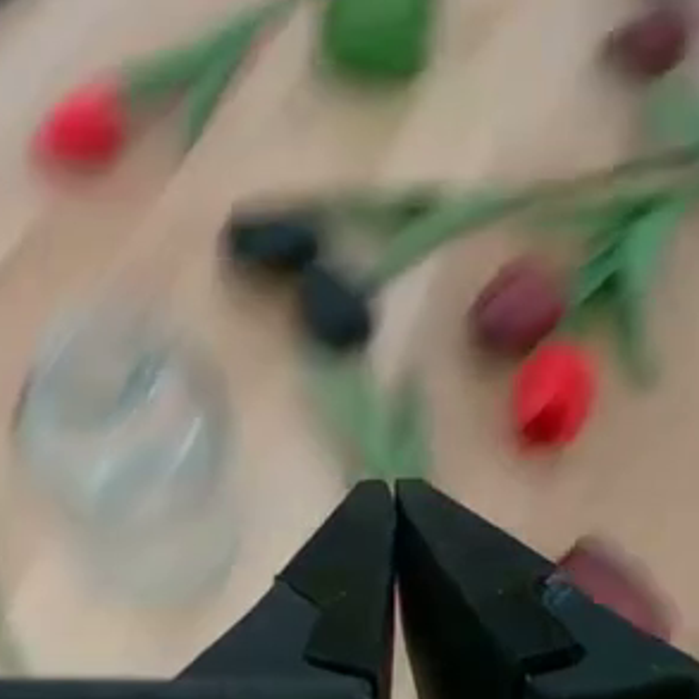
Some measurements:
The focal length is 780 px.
Query: To drag the dark maroon tulip at column 516, row 308 toward the middle of the image, which side of it do you hold, left or right?
Result: left
Query: Would the dark maroon tulip at column 516, row 308 appear on the left or right if this photo were shown unmirrored?
Result: right
